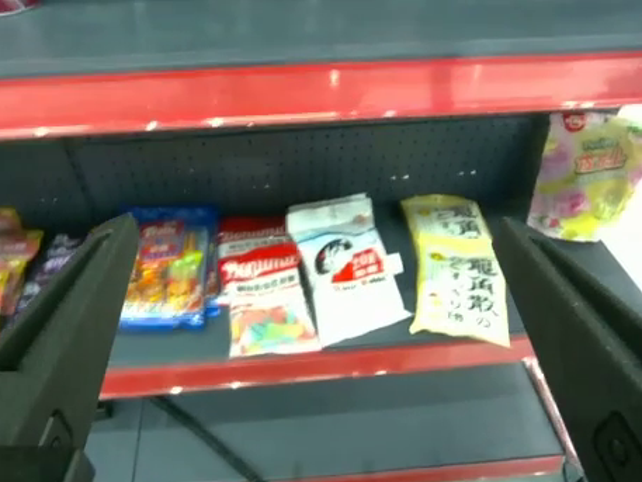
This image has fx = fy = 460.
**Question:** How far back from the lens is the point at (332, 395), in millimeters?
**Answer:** Maybe 1006mm.

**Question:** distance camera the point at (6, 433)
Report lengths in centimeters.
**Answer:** 6.3cm, roughly.

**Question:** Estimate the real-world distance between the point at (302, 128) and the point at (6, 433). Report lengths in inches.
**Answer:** About 27.1in.

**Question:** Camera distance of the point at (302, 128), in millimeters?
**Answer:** 720mm.

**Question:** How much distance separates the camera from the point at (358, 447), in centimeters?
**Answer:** Depth: 94.1cm.

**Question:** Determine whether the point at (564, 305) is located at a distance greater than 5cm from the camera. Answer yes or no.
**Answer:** Yes

